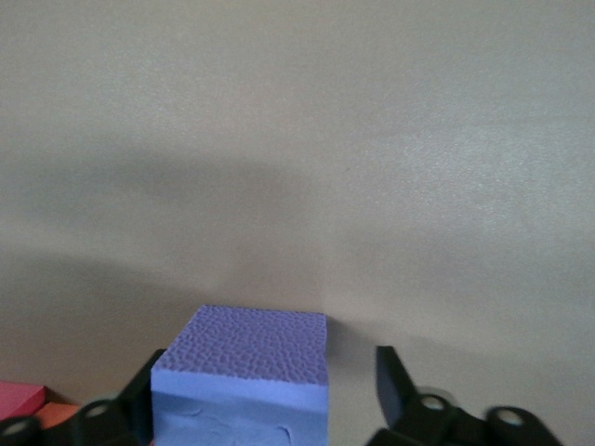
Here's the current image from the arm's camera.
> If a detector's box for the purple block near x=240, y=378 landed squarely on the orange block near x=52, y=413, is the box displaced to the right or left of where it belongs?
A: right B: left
B
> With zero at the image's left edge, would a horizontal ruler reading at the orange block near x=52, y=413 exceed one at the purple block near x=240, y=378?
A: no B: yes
A
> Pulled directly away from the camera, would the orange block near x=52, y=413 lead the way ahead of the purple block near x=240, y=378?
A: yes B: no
A
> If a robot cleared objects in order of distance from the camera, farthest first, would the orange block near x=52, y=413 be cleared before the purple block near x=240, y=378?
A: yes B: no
A
